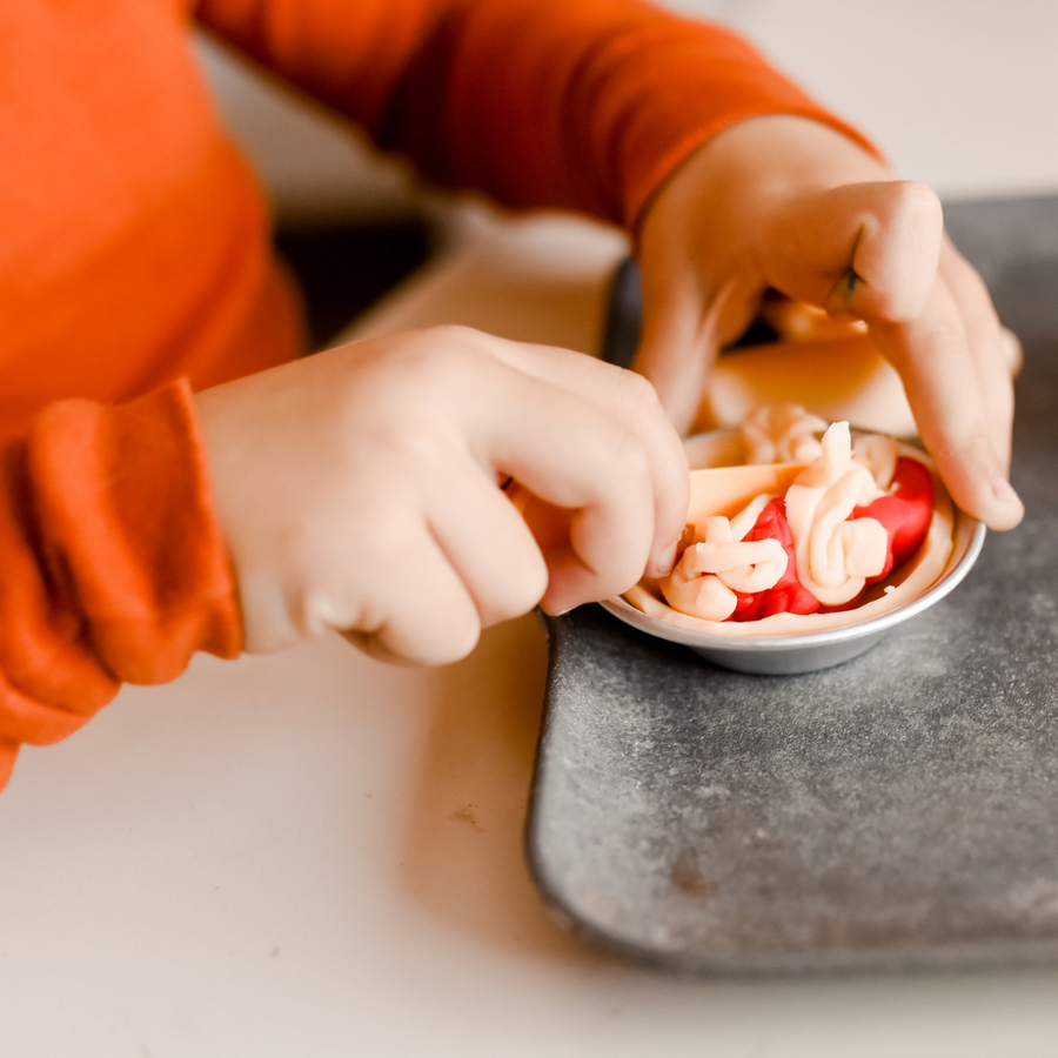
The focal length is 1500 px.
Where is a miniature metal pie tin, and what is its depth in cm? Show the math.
Location: (819, 638)
Edges: (636, 628), (975, 561)
Size in the image = √((975 - 636)² + (628 - 561)²) = 346 px
Physical size ≈ 6.7 cm
Depth = focal length × physical size / size in the image = 1500 × 6.7 / 346 = 29.0 cm
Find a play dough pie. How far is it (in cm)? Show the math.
Location: (802, 530)
Edges: (625, 594), (943, 488)
Size in the image = √((943 - 625)² + (594 - 488)²) = 335 px
Physical size ≈ 6.6 cm
Depth = focal length × physical size / size in the image = 1500 × 6.6 / 335 = 29.6 cm
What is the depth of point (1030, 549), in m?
0.322
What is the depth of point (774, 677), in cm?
29.8
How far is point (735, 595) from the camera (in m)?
0.289
